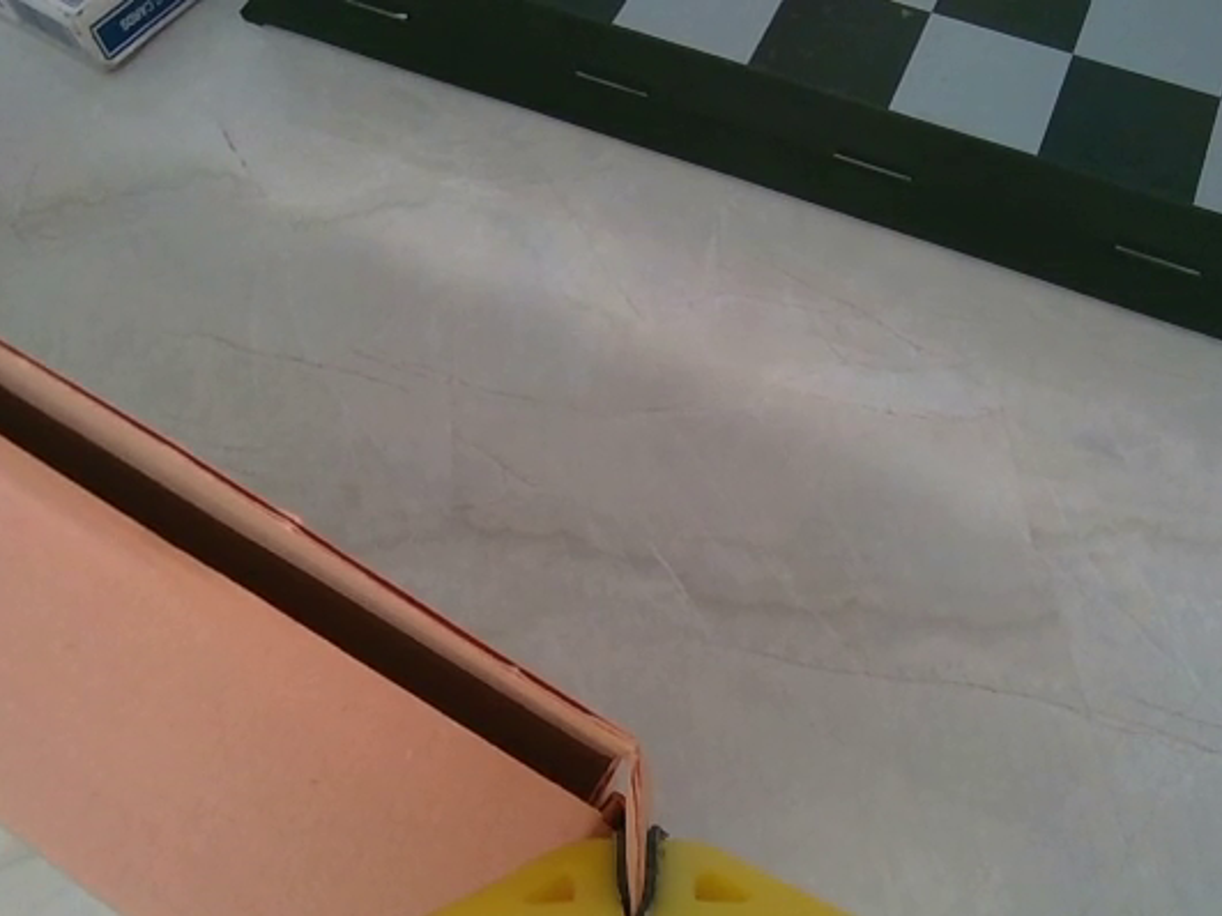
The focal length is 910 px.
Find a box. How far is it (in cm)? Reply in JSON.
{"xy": [217, 719], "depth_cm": 11.0}
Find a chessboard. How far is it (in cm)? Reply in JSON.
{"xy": [1154, 155], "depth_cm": 23.0}
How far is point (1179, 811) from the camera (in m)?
0.208
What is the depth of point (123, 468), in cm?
12.8
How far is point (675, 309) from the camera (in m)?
0.260
